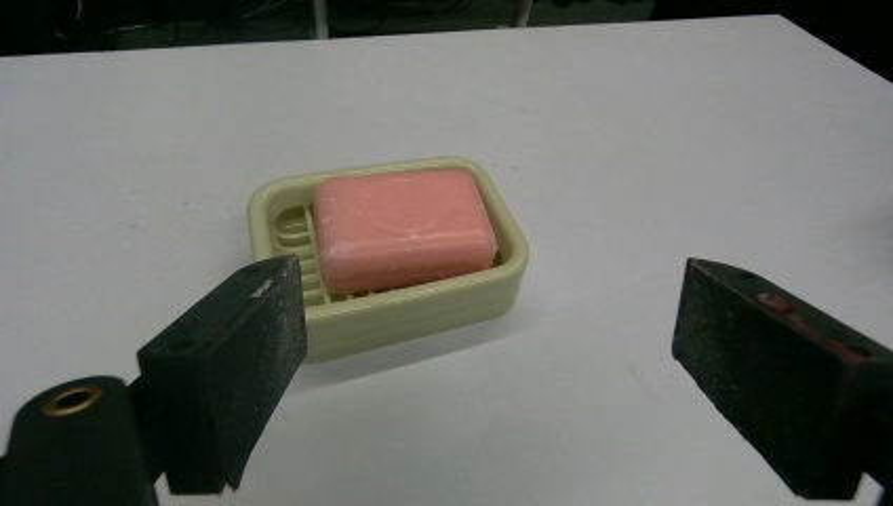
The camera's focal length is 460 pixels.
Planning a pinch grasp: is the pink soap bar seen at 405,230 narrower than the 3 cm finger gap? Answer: no
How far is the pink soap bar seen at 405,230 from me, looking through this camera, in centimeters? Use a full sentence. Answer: The pink soap bar seen at 405,230 sits 19.6 cm from the camera.
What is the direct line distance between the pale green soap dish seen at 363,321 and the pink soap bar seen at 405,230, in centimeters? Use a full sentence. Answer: The segment joining the pale green soap dish seen at 363,321 and the pink soap bar seen at 405,230 has a length of 4.2 cm.
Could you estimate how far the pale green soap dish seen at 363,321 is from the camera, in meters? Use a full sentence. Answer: The depth of the pale green soap dish seen at 363,321 is 0.190 m.
